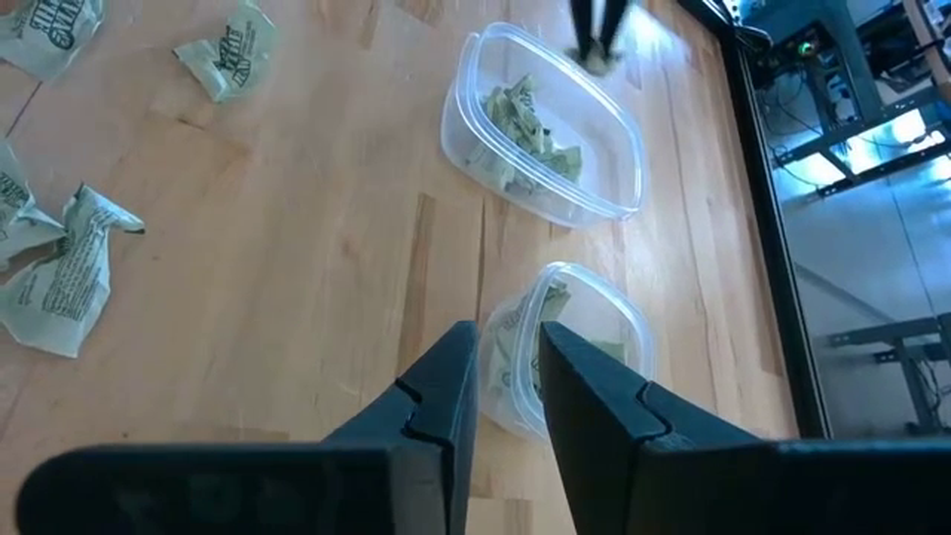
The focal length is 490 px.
gripper lateral delta to the green packet at <226, 61> (inches; positive means right):
-5
fingertips to the larger container at <589, 124> (inches; count right and down and forward as positive):
+3, -1, +11
the green packet at <226, 61> approach depth from the fingertips (inches):
6
remaining stroke from fingertips to the flatter printed packet at <54, 296> (inches):
2
Up/down to aim the fingers at the green packet at <226, 61> (camera frame):
up
left/right shift for the flatter printed packet at <54, 296> (inches; positive means right):
-6
